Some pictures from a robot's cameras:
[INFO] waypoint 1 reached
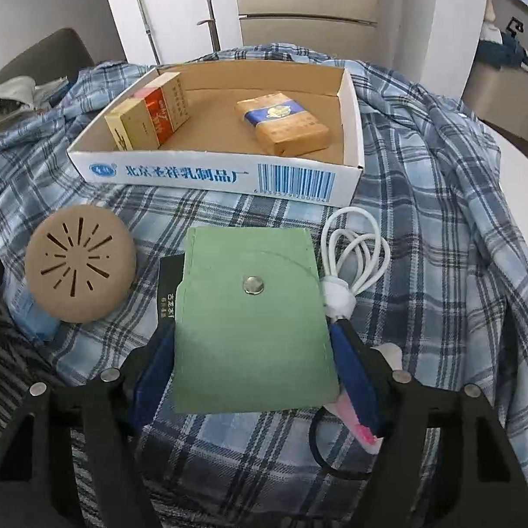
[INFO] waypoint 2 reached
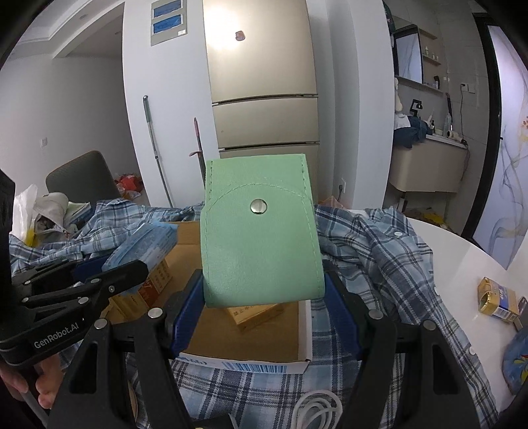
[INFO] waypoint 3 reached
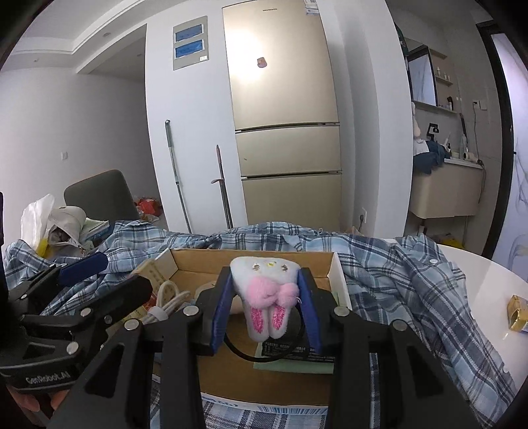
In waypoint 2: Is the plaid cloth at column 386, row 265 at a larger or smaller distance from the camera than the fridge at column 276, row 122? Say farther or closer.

closer

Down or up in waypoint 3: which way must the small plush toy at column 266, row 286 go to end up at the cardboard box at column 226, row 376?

down

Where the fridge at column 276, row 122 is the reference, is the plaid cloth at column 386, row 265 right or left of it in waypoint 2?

right

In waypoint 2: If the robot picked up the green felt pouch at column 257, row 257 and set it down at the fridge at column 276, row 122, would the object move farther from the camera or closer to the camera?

farther

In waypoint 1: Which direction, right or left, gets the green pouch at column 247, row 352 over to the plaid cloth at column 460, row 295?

right

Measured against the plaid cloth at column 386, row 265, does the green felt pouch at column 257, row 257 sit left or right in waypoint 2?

left

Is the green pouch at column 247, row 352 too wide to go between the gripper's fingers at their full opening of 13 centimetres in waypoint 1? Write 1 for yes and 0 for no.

0

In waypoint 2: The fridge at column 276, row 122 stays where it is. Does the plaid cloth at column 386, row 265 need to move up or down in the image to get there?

up

